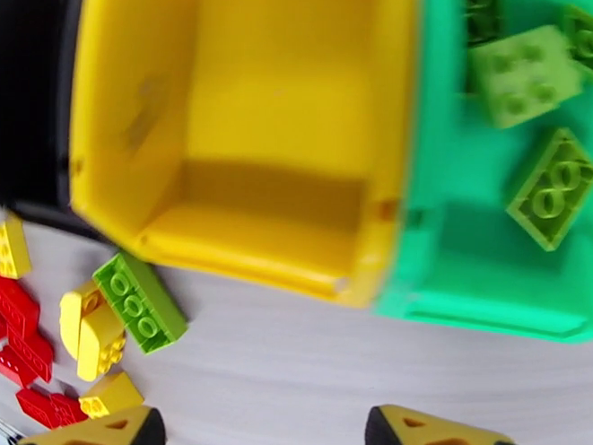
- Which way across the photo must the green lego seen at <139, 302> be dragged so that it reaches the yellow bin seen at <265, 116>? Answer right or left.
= right
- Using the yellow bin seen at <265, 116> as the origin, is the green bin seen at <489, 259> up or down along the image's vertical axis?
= down
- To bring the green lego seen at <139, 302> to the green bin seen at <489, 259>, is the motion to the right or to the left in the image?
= right
